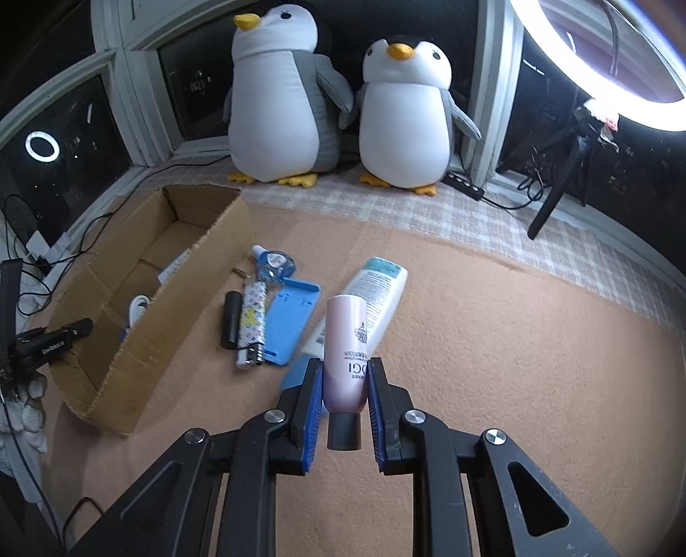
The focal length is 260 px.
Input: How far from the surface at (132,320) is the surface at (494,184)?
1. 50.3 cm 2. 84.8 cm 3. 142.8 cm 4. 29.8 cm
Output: 1
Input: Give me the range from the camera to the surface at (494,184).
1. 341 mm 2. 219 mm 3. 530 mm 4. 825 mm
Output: 1
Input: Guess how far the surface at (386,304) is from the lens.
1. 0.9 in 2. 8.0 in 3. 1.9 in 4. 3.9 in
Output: 2
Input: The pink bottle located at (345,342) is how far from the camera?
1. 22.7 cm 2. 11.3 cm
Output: 2
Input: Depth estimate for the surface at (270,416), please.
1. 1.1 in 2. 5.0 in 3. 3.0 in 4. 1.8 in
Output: 3
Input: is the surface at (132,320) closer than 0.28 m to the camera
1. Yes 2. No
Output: 1
